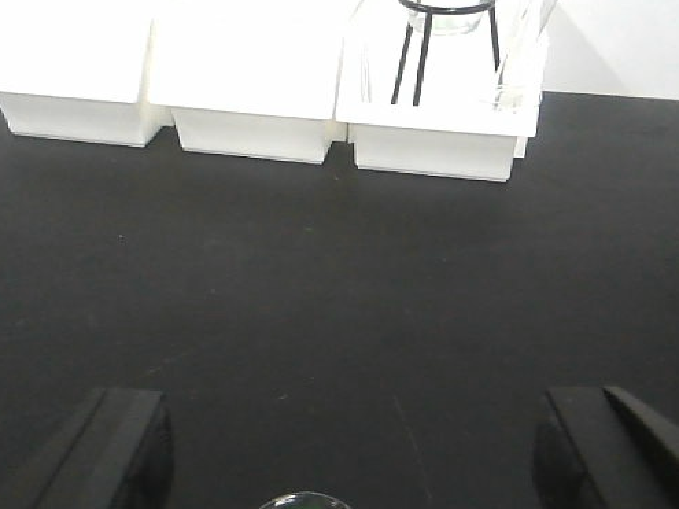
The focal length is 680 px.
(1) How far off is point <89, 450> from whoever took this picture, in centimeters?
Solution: 9.3 centimeters
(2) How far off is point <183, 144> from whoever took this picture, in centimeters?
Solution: 59.9 centimeters
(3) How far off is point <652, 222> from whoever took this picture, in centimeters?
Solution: 50.4 centimeters
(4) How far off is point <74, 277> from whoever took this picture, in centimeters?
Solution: 45.3 centimeters
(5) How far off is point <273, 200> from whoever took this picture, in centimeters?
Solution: 53.2 centimeters
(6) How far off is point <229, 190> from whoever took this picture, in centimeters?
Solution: 54.7 centimeters
